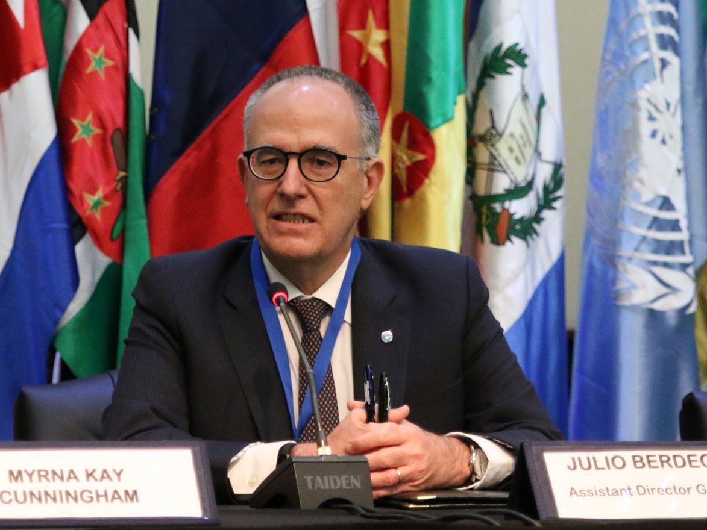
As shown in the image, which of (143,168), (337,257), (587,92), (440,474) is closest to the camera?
(440,474)

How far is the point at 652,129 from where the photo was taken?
23.7 ft

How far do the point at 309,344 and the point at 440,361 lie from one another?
0.39 m

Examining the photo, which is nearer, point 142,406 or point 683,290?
point 142,406

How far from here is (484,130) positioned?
7302 mm

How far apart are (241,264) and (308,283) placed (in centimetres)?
22

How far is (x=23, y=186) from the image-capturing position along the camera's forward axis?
6.75 m

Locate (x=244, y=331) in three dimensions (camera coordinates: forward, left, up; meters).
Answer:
(4.86, 0.24, -0.15)

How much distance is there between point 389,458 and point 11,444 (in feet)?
4.00

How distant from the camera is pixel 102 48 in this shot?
6.89m

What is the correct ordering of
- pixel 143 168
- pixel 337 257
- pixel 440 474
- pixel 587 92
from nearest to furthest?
pixel 440 474 < pixel 337 257 < pixel 143 168 < pixel 587 92

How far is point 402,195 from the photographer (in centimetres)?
721

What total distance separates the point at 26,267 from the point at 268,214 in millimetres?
2072

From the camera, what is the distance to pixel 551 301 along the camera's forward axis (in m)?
7.42

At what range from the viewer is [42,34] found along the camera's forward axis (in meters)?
6.95

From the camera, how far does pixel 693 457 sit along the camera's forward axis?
319cm

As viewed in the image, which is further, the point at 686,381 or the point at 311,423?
the point at 686,381

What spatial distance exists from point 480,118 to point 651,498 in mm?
4384

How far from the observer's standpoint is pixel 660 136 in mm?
7221

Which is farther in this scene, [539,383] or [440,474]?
[539,383]

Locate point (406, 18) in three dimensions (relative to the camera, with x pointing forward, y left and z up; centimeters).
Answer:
(725, -17, 81)

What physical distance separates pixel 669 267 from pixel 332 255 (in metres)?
2.47

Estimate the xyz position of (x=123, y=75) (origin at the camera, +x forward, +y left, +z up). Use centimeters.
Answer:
(698, 72, 60)
